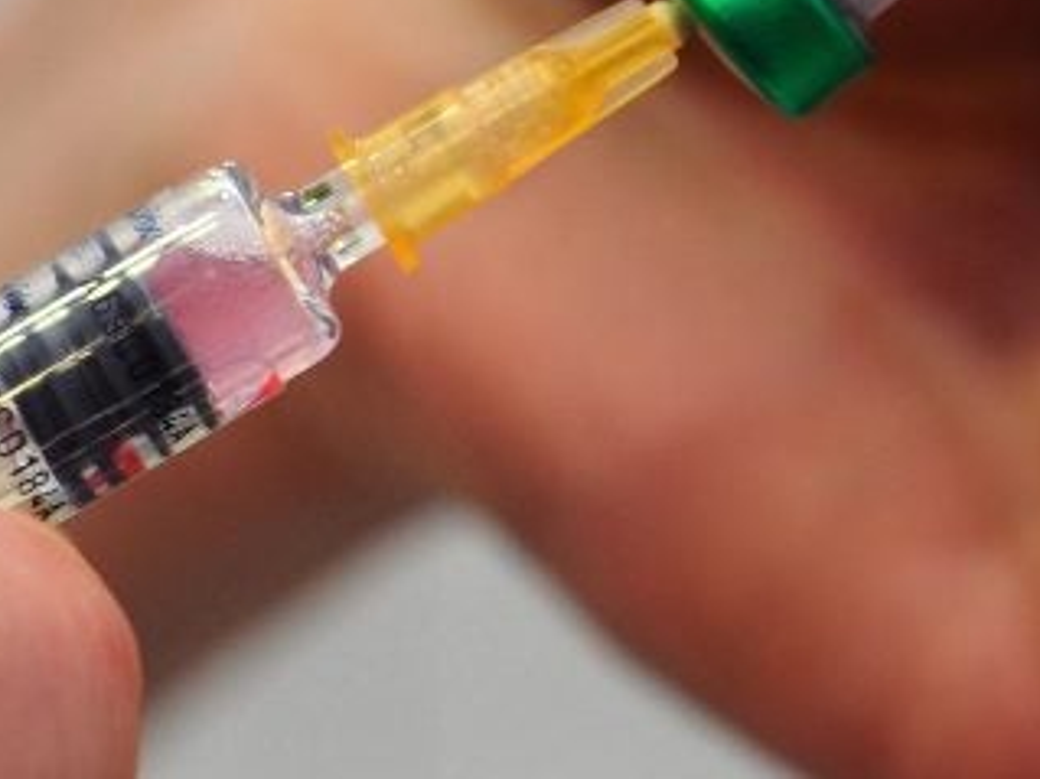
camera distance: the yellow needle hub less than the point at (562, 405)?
yes
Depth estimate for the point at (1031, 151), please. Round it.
approximately 25 centimeters
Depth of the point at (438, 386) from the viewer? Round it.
approximately 25 centimeters
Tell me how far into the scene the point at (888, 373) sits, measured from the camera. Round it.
approximately 25 centimeters
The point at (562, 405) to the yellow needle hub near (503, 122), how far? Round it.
approximately 6 centimeters
